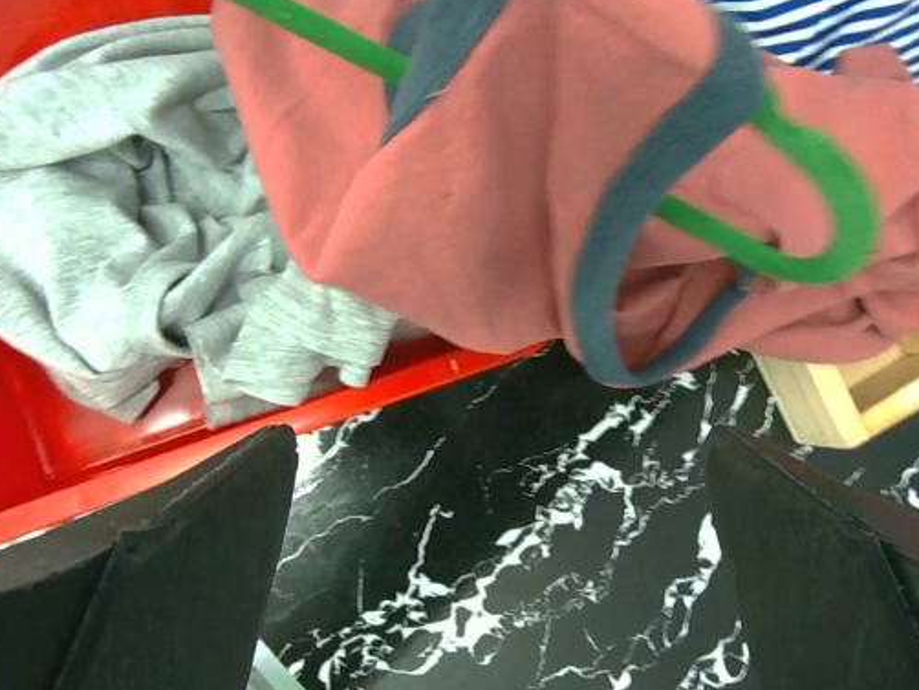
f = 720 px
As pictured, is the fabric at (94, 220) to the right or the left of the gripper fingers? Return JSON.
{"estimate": "left"}
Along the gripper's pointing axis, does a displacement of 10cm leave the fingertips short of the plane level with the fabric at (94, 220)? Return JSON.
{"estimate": true}
